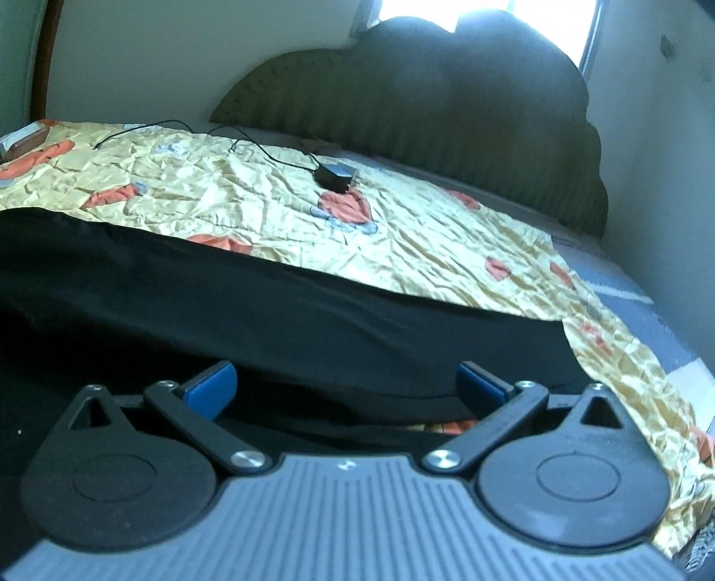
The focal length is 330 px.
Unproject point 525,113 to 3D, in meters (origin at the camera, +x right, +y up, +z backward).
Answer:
(0.747, 0.700, -1.109)

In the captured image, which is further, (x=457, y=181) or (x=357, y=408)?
(x=457, y=181)

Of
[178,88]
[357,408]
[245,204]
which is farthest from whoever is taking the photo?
[178,88]

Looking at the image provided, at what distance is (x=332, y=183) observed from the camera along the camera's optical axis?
23.03 inches

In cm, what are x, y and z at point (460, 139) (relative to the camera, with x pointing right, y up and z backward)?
(43.6, 54.2, -113.3)

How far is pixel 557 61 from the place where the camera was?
99.3 cm

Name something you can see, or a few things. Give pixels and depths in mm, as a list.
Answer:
- dark scalloped headboard (447, 103): 1047 mm
- black pants (286, 308): 285 mm
- small black charger block (333, 174): 587 mm

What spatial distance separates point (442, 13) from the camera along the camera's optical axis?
901 mm

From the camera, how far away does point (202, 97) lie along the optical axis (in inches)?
36.00

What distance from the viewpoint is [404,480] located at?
0.050m

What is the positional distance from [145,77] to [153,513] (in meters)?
1.247

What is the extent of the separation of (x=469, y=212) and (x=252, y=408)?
69.4cm

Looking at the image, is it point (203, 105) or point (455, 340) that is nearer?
point (455, 340)

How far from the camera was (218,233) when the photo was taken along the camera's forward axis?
35.1 cm

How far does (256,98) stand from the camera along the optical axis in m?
0.939

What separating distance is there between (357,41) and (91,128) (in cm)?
84.8

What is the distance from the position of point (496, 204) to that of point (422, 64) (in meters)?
0.625

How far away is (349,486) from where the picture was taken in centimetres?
4.9
